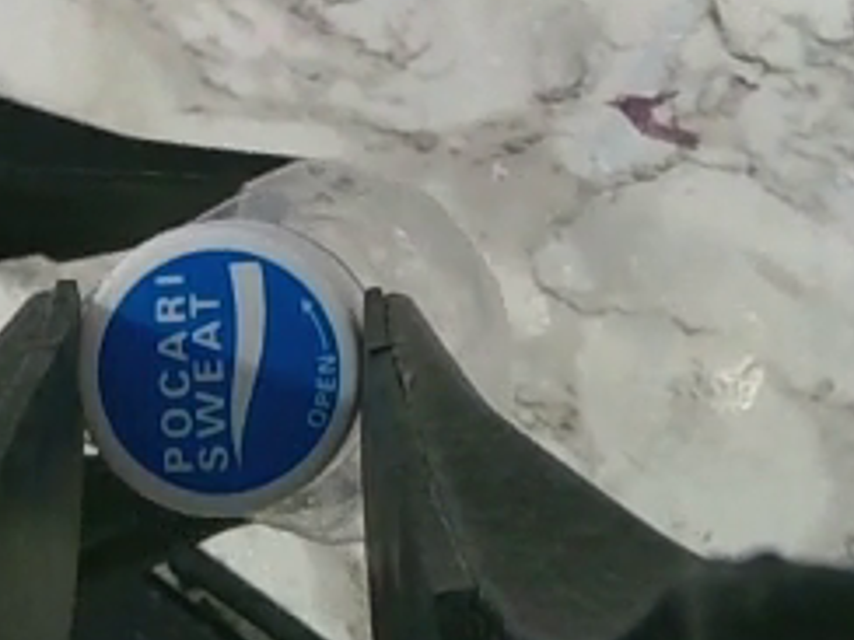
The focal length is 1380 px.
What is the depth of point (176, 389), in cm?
13.4
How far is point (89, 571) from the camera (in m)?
0.112
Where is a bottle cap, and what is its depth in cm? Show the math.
Position in the image: (222, 330)
Opposite edges: (220, 222), (220, 515)
Span in pixels = 515 - 222 = 293 px
Real span ~ 2.9 cm
Depth = focal length * real span / span in pixels = 1380 * 2.9 / 293 = 13.7 cm
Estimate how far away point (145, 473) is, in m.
0.134
